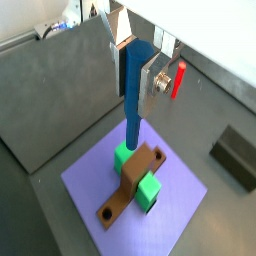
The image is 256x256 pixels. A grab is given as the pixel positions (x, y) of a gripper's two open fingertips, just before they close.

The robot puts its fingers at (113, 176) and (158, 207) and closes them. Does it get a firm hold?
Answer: Yes

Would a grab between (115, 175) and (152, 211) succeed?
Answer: Yes

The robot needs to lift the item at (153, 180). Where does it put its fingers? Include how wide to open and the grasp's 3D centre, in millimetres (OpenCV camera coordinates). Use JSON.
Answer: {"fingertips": [[119, 167], [155, 208]], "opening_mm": 84, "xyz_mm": [21, 79, 284]}

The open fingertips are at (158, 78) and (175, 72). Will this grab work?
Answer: No

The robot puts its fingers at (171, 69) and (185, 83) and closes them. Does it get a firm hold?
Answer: Yes

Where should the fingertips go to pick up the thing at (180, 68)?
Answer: [[172, 73], [185, 79]]

